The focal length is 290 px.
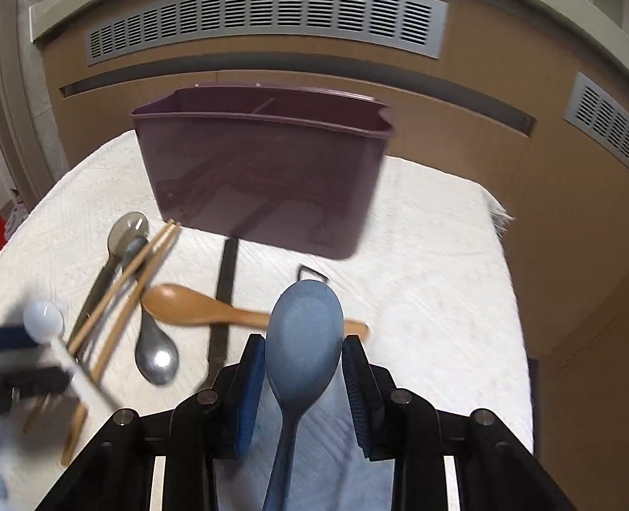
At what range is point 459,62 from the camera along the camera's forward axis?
248 mm

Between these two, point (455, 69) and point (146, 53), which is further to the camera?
point (146, 53)

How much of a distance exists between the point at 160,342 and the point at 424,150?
1.189 ft

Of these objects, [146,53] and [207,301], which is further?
[146,53]

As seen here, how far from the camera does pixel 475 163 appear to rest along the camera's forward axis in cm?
32.9

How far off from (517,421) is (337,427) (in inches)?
4.94

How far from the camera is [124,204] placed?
0.245 m

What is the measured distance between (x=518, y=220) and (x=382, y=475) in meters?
0.411

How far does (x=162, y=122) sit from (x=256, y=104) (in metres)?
0.083

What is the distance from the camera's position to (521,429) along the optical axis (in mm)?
126

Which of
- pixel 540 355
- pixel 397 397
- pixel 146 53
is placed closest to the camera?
pixel 397 397

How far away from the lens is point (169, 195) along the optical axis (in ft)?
0.673

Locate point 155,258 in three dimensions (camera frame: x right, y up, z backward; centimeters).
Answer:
(-12.0, -0.1, -19.2)

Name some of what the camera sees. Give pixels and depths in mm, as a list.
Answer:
- dark maroon caddy (259, 176): 176 mm

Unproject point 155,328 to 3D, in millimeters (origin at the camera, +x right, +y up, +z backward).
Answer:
(-100, -45, -156)

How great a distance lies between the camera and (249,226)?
0.690 ft

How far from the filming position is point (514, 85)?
23.9cm

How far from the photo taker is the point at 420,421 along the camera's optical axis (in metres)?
0.060
